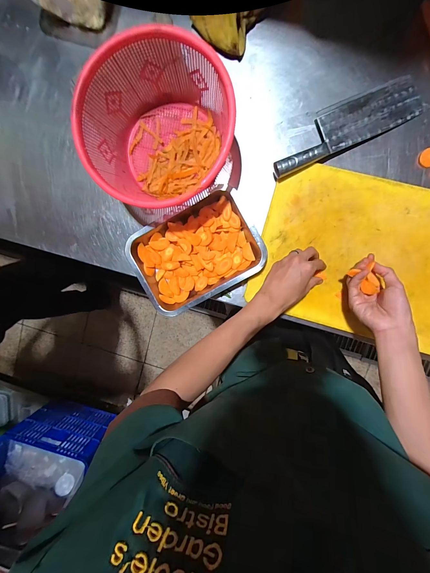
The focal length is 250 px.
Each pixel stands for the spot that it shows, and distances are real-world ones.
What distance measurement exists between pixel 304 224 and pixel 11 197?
0.651 metres

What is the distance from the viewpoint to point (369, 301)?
42.1 centimetres

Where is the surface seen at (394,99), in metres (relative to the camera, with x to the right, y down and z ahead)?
(0.329, -0.342, 0.450)

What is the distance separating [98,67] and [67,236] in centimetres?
32.2

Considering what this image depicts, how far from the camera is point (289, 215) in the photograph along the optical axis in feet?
1.599

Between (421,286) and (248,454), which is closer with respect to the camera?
(248,454)

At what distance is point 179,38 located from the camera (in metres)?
0.359

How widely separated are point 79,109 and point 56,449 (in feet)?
4.264

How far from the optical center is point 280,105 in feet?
1.580

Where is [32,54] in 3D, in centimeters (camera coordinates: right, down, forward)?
(-38.5, -49.0, 51.9)

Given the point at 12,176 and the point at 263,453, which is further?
the point at 12,176

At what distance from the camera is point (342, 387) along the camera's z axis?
31.5 centimetres

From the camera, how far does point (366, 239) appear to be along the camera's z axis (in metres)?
0.479

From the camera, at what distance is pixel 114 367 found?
1.620 metres

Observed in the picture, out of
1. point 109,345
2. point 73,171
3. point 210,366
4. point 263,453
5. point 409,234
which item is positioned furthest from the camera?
point 109,345

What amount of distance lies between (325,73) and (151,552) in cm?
70.0

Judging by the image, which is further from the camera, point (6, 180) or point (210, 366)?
point (6, 180)

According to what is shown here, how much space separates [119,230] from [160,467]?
465 mm

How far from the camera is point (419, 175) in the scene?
46.5 centimetres

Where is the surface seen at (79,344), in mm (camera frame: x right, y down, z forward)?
(-822, 352, 1494)

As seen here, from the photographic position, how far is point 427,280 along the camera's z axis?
0.474 meters

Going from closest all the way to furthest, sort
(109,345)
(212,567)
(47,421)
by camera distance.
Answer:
1. (212,567)
2. (47,421)
3. (109,345)

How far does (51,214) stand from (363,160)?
0.669m
